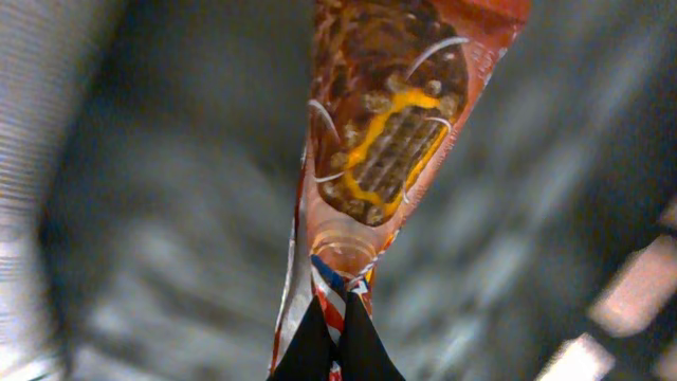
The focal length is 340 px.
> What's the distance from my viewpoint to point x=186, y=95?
4 in.
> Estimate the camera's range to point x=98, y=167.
5 in.
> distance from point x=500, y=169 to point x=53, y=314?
7 in.
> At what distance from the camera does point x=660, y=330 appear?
6 in.
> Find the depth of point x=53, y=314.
5 in.
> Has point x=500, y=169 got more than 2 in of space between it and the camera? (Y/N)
Y.
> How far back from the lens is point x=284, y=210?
5 in.
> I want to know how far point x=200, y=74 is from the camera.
4 in.
